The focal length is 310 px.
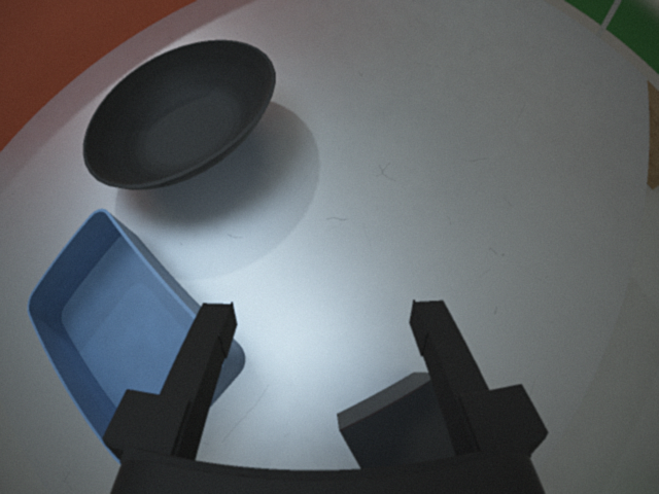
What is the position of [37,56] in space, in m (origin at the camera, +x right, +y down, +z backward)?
(-0.471, -0.308, -0.279)

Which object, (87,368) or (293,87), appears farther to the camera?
(293,87)

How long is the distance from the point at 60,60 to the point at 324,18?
447 millimetres

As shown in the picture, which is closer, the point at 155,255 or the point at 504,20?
the point at 155,255

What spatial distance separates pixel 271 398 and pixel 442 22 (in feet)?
1.46

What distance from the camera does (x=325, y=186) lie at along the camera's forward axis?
0.706ft

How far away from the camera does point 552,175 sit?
22.3 centimetres

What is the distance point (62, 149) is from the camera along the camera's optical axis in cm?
24.2

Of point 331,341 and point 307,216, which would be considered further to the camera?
point 307,216

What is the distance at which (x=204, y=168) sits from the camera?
17.9cm

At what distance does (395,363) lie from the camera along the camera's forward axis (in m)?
0.17

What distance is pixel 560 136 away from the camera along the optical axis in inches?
9.54

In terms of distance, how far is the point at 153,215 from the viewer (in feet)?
0.68

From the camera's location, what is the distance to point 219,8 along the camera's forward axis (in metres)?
0.33

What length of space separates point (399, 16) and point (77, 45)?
51.5 centimetres

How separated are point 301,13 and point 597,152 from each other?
38.1cm

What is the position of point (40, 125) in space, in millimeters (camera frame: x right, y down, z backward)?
(-377, -159, -264)
